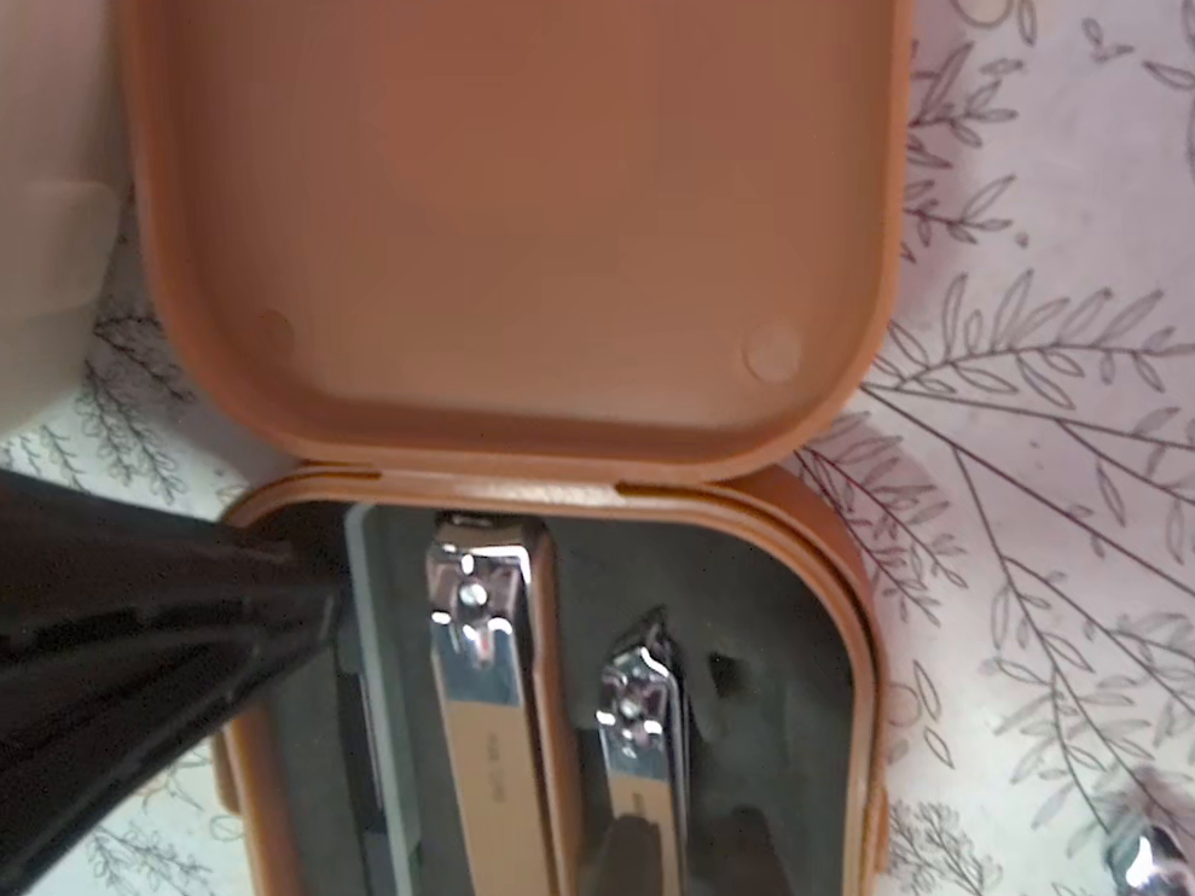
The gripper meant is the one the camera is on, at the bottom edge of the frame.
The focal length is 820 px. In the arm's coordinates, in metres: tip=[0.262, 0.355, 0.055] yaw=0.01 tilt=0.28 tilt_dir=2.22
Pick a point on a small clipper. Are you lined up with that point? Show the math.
Small clipper: at (643, 699)
Going straight down, the gripper lands at: (723, 707)
Offset right in the image ~ -0.012 m
Offset up in the image ~ 0.001 m
Image right, in the arm's axes = (cos(yaw), sin(yaw)) = (cos(0.01), sin(0.01)) = (1.000, 0.010)
Image up, in the arm's axes = (-sin(yaw), cos(yaw)) = (-0.010, 1.000)
Move = offset right * image right + offset up * image up = -0.012 * (1.000, 0.010) + 0.001 * (-0.010, 1.000) = (-0.012, 0.001) m
New position = tip + move = (0.262, 0.355) + (-0.012, 0.001) = (0.250, 0.356) m
Distance to move = sqrt((-0.012)**2 + 0.001**2) = 0.012 m
Lined up (within 0.02 m)? 0.012 < 0.02, so yes
